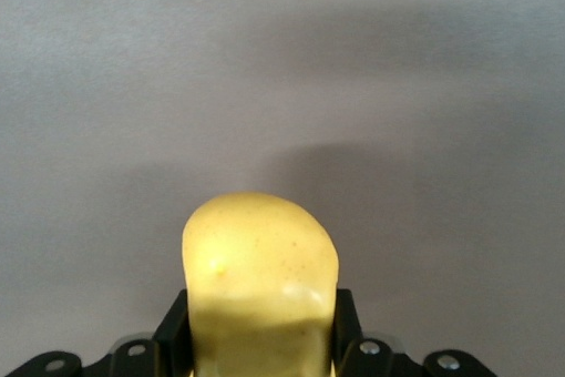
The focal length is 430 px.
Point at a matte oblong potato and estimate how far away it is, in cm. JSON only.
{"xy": [260, 260], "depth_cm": 12.6}
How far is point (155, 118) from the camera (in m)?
0.215
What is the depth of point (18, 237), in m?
0.232
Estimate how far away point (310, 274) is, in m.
0.130
